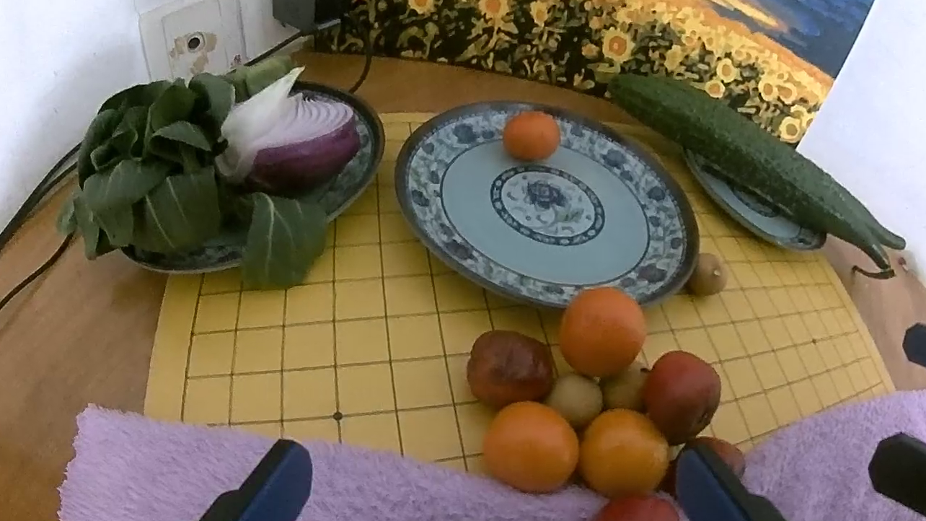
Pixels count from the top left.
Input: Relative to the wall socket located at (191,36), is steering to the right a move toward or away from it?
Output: Away from.
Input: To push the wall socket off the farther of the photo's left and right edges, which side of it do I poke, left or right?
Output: Left.
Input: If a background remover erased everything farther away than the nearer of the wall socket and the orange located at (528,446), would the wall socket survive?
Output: No.
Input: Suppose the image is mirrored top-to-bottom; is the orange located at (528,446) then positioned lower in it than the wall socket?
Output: No.
